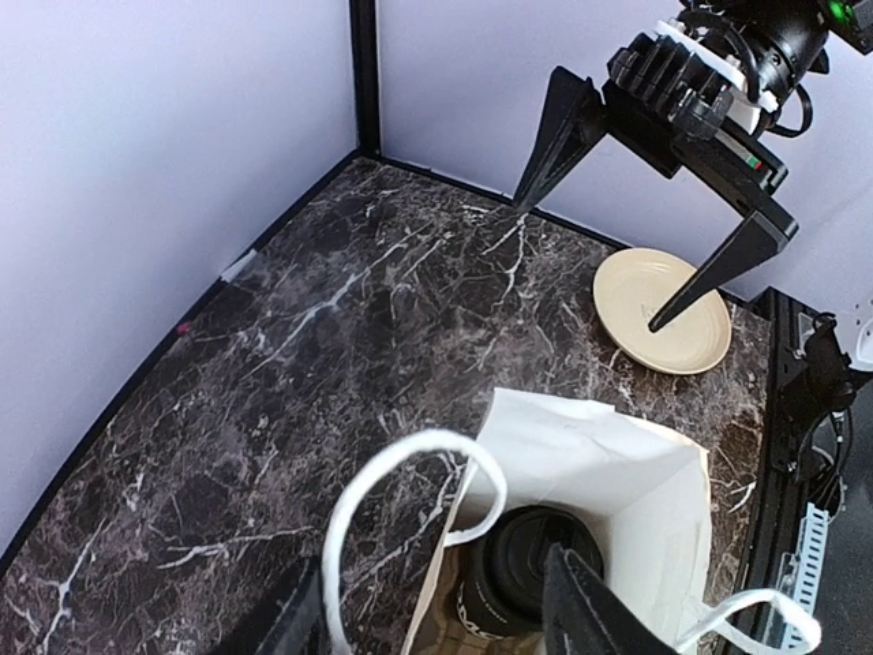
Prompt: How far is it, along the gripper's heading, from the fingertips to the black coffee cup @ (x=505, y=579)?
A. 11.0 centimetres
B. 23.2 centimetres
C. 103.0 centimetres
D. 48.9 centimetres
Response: A.

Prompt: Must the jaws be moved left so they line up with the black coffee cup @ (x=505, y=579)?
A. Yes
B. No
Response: B.

